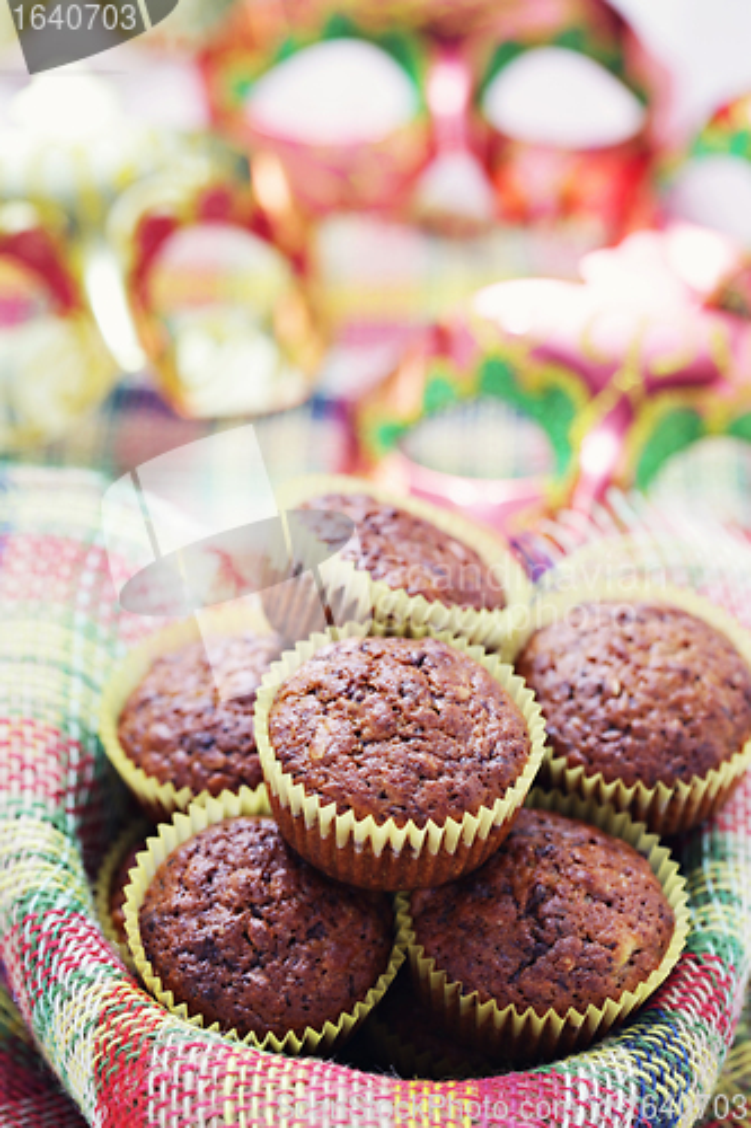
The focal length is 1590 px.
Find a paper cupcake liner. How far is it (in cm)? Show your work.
Pixel: (391, 840)
Edges: (267, 783), (522, 802)
Size in pixels = sqrt((522 - 267)**2 + (802 - 783)**2) = 256 px
True size ~ 6.2 cm
Depth = focal length * true size / size in pixels = 1590 * 6.2 / 256 = 38.5 cm
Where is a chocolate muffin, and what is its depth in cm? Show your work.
Pixel: (398, 729)
Edges: (269, 714), (528, 750)
Size in pixels = sqrt((528 - 269)**2 + (750 - 714)**2) = 261 px
True size ~ 6.5 cm
Depth = focal length * true size / size in pixels = 1590 * 6.5 / 261 = 39.6 cm
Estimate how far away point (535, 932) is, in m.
0.39
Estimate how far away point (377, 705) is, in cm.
39.4
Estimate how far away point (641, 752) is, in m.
0.43
